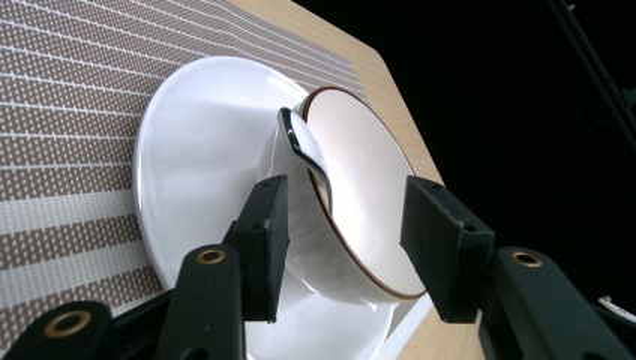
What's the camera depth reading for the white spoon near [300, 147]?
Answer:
0.097 m
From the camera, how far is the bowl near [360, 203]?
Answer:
0.213 m
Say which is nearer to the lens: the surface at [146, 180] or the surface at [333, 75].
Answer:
the surface at [146, 180]
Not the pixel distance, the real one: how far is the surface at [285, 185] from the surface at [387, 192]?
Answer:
0.105 m
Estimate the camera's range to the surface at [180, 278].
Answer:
0.061 m
